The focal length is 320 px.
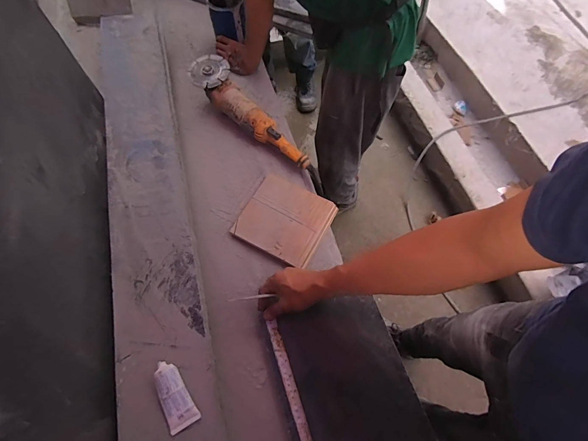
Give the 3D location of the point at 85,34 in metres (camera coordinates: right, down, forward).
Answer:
(-0.664, -0.590, 1.032)

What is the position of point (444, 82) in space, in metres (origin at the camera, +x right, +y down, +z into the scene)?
(0.957, -0.879, 2.065)

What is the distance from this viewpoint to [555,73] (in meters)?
1.85

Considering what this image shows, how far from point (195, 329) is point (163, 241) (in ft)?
0.59

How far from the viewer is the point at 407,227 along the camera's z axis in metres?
1.59

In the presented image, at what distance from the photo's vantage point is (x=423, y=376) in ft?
4.20

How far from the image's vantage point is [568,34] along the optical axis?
202.0cm

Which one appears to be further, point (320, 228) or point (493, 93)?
point (493, 93)

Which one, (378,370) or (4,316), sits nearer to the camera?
(4,316)

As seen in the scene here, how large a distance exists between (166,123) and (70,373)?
0.54m

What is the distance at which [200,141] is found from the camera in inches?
31.43

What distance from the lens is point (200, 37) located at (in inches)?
39.90

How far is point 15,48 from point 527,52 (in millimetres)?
2438

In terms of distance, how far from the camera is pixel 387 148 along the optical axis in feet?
5.88

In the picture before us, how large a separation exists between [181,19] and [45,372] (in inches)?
41.88

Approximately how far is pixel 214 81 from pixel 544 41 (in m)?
2.23

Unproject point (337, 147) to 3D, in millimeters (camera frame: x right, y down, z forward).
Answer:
(152, -259, 1147)

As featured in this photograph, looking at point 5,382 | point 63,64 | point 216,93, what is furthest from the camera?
point 216,93

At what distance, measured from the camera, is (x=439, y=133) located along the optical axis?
159.6cm

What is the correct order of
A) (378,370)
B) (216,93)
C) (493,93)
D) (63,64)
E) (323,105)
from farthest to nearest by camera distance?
(493,93) > (323,105) > (216,93) > (63,64) > (378,370)

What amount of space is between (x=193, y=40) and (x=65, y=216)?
746 mm

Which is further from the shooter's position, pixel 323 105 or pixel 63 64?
pixel 323 105

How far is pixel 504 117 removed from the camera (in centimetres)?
165.3
